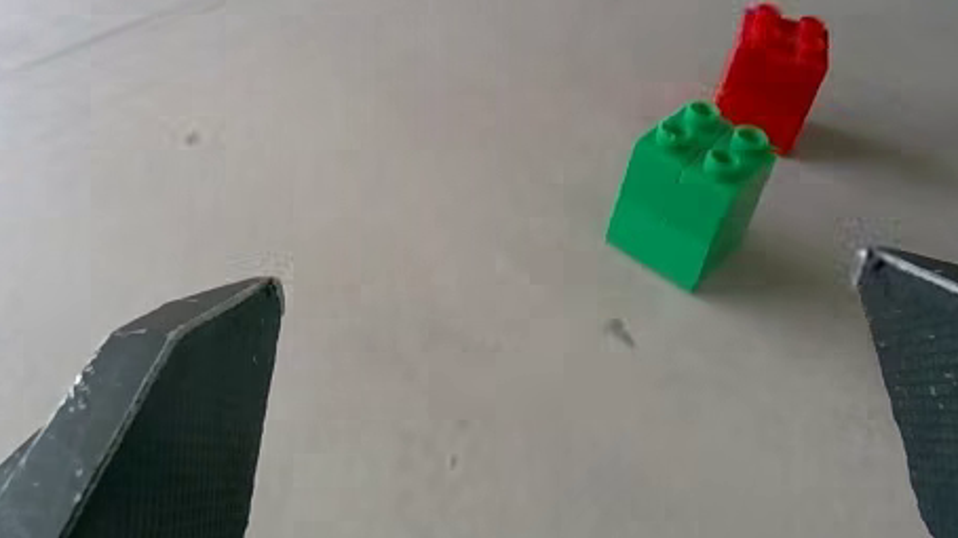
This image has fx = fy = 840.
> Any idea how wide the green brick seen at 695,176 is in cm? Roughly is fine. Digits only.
4
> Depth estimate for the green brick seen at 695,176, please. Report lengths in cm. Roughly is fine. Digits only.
22
